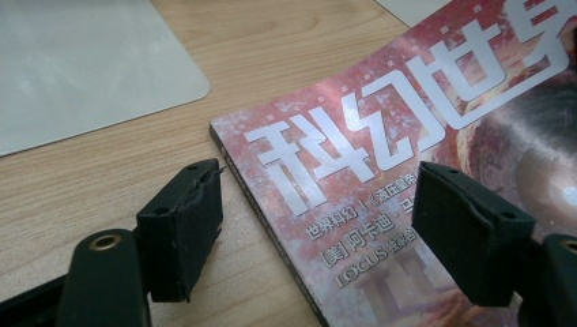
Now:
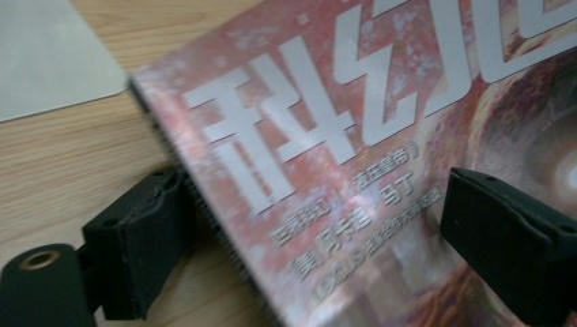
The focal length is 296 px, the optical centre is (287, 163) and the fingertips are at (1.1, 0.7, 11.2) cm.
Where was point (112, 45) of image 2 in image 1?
[197, 56]
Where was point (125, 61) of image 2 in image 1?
[208, 70]
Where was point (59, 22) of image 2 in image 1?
[155, 40]
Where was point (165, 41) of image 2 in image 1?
[239, 50]
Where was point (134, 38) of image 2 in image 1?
[215, 49]
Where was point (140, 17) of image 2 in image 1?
[220, 30]
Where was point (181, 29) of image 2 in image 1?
[254, 38]
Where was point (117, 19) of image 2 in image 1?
[201, 34]
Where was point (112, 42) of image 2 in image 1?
[197, 54]
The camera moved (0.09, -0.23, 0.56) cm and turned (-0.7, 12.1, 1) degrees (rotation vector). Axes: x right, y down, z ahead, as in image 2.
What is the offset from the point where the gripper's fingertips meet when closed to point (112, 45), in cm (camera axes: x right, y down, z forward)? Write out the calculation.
Same point in image 1: (197, 56)
Lens distortion: small
Without the rotation = (197, 56) rotated by (0.7, -12.1, -1) degrees = (120, 44)
Shift in x = 120 - 112 = 8 px, too small to triangulate
Depth ≈ 13.2 cm
Right of the camera = (x - centre x) * depth / focal length = (112 - 287) * 13.2 / 296 = -7.8 cm
Down from the camera = (y - centre y) * depth / focal length = (45 - 163) * 13.2 / 296 = -5.3 cm
Offset = (right, down, depth) - fingertips = (-7.8, -5.3, 13.2) - (1.1, 0.7, 11.2) = (-8.9, -6.0, 2.0) cm
Would the fingertips close on that exact spot? no
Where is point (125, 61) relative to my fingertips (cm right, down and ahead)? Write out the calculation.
Same point in image 1: (208, 70)
Lens distortion: small
Without the rotation = (208, 70) rotated by (0.7, -12.1, -1) degrees = (134, 60)
Shift in x = 134 - 125 = 9 px, too small to triangulate
Depth ≈ 12.9 cm
Right of the camera = (x - centre x) * depth / focal length = (125 - 287) * 12.9 / 296 = -7.1 cm
Down from the camera = (y - centre y) * depth / focal length = (61 - 163) * 12.9 / 296 = -4.4 cm
Offset = (right, down, depth) - fingertips = (-7.1, -4.4, 12.9) - (1.1, 0.7, 11.2) = (-8.2, -5.1, 1.7) cm
Would the fingertips close on that exact spot? no
